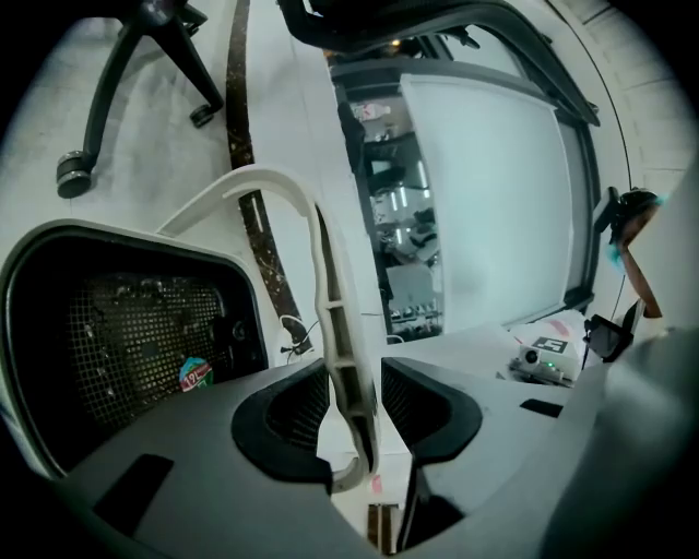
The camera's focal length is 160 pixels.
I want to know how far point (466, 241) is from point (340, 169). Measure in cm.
78.1 cm
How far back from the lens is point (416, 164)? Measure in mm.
691 mm
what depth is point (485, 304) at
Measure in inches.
36.4 in
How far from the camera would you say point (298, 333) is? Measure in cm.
62.9 cm
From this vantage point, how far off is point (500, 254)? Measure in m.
0.811 m
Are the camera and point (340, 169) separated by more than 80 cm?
no
